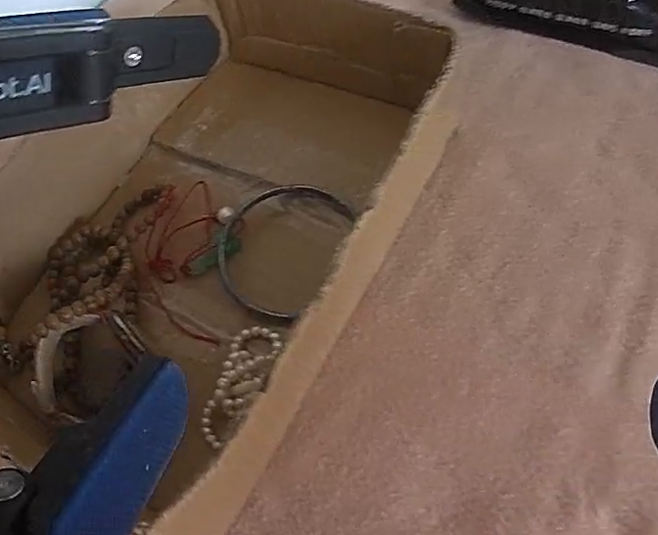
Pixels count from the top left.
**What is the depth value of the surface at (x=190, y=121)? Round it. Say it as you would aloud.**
Thirty-four centimetres.

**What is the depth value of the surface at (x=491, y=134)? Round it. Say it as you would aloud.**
Thirty-one centimetres.

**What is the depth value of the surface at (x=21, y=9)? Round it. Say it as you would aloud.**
Forty centimetres.

